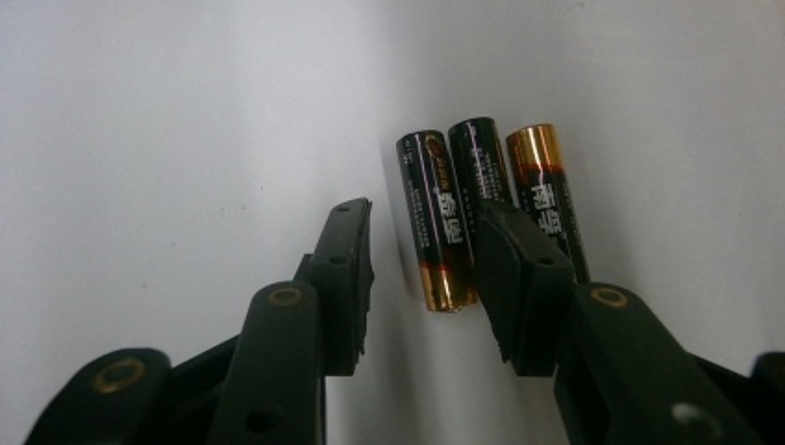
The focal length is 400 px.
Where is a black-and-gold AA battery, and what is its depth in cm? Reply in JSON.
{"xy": [423, 154], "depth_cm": 11.2}
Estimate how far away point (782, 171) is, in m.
0.13
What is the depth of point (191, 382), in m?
0.06
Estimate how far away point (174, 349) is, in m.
0.11
